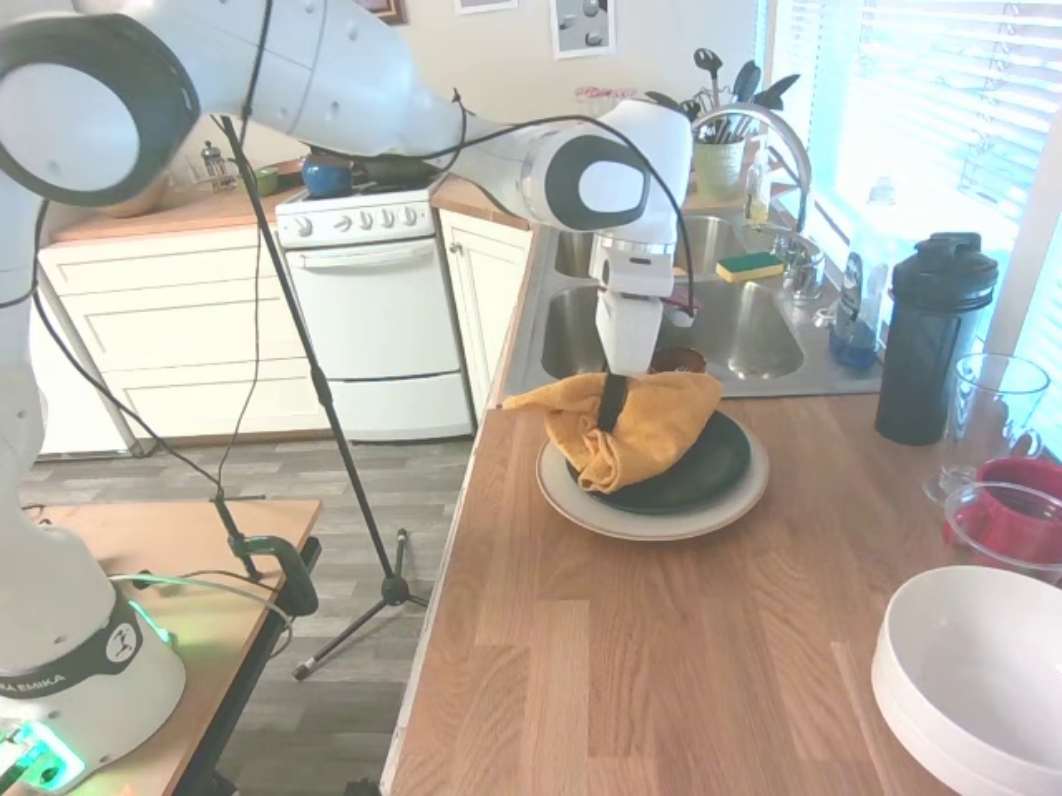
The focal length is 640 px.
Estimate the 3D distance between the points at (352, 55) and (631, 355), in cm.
35.1
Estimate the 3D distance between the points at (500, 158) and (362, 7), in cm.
21.6
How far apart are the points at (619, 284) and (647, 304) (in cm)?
3.4
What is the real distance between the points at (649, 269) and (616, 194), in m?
0.082
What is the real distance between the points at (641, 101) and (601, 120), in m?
0.044
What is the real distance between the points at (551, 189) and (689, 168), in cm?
15.9
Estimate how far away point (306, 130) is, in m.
0.472
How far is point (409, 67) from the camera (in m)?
0.484
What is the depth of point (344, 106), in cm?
46.0
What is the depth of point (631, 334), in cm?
62.8
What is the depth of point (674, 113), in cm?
61.3
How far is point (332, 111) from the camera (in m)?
0.460
